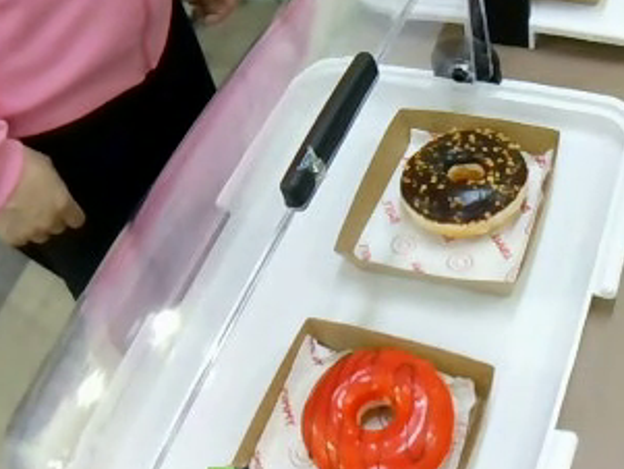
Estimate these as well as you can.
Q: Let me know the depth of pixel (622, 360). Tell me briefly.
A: Roughly 45.2 cm.
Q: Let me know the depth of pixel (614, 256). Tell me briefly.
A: Roughly 47.2 cm.
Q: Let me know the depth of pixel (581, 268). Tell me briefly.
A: Roughly 49.2 cm.
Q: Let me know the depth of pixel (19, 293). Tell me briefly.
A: Roughly 191.2 cm.
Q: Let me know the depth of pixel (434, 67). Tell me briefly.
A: Roughly 59.6 cm.
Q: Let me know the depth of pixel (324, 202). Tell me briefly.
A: Roughly 58.7 cm.
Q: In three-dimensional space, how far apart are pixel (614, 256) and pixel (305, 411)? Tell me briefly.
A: That's roughly 22.7 cm.
